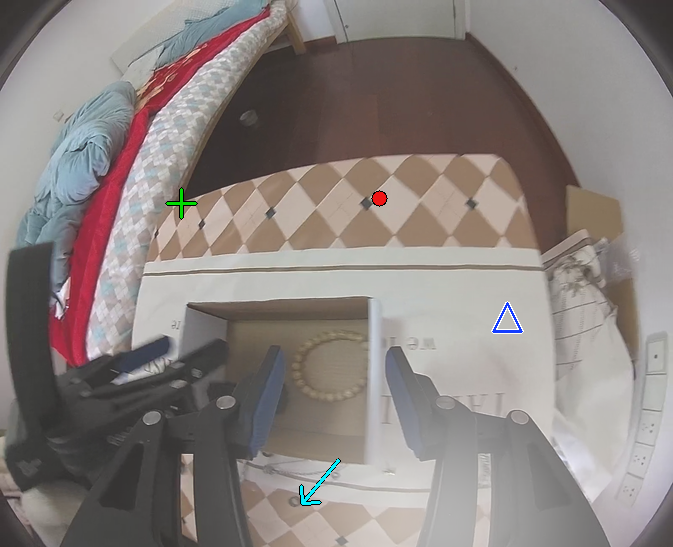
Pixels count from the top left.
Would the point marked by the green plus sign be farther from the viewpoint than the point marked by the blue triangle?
Yes
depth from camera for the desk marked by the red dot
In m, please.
0.281
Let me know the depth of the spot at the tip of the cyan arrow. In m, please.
0.205
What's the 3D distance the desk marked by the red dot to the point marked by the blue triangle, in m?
0.189
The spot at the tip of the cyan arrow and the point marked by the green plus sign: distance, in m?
0.474
